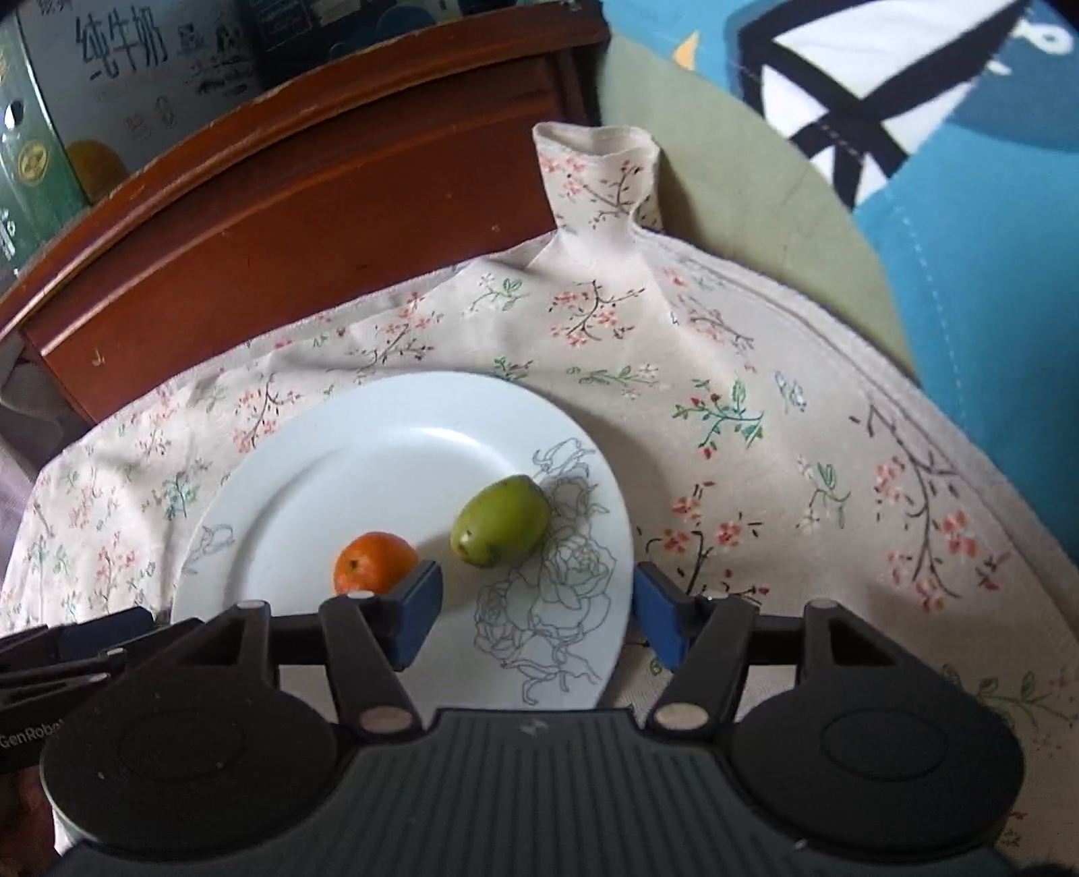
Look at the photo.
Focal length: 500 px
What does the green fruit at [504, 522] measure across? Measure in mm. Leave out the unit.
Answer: 36
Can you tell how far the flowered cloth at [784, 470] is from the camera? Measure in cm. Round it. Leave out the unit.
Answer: 17
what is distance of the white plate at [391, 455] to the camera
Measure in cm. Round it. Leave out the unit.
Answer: 22
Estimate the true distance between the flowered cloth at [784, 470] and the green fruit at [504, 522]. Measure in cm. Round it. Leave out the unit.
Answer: 11
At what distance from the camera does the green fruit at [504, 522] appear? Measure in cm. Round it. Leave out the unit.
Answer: 17
